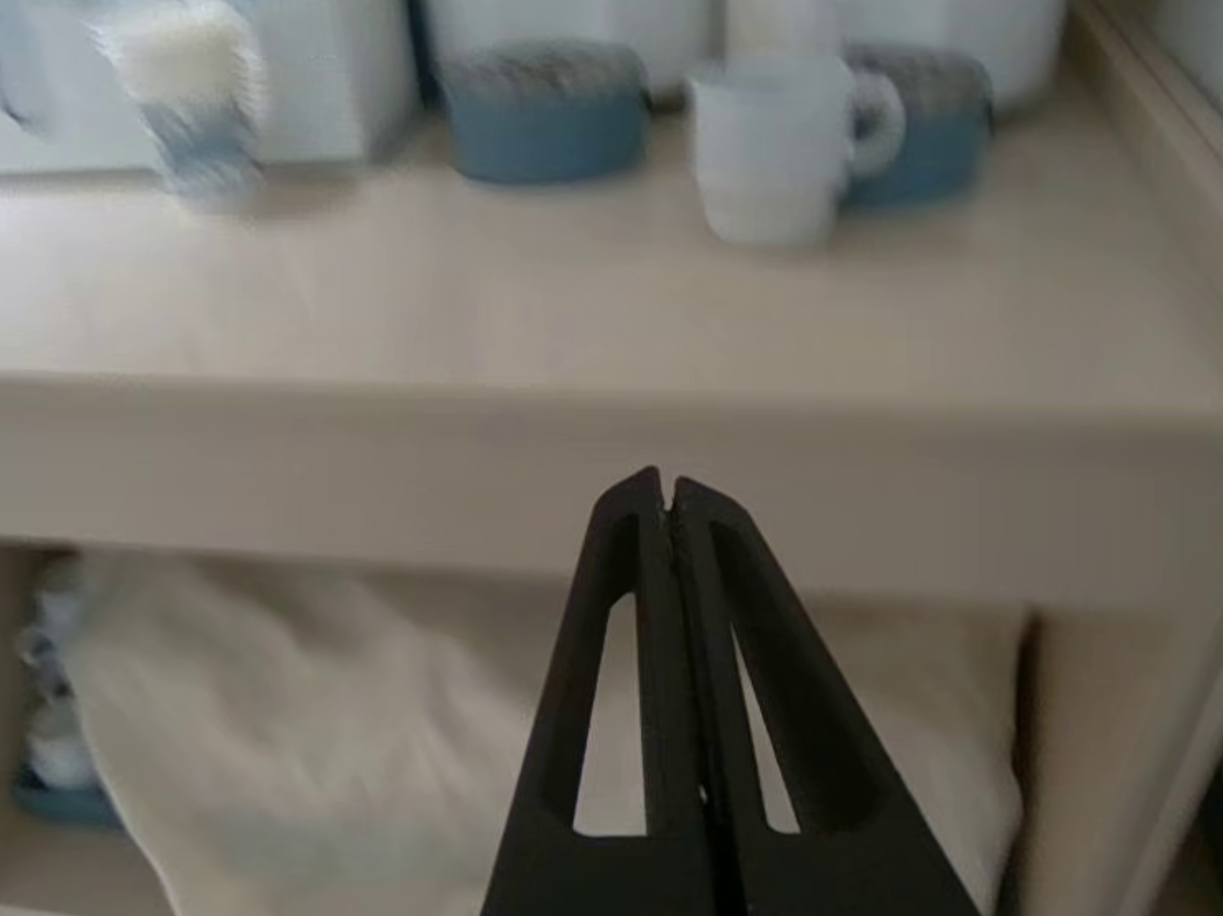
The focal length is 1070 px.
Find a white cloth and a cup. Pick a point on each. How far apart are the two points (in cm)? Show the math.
White cloth: pixel (305, 697), depth ≈ 77.8 cm
Cup: pixel (796, 117), depth ≈ 48.2 cm
Offset in the image plane ≈ 42.3 cm
Depth offset = 77.8 − 48.2 = 29.6 cm
Distance = √(offset in the image plane² + depth offset²) = √(42.3² + 29.6²) = 51.6 cm
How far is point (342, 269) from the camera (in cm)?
54.6
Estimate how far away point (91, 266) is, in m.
0.574
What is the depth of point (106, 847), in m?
0.871
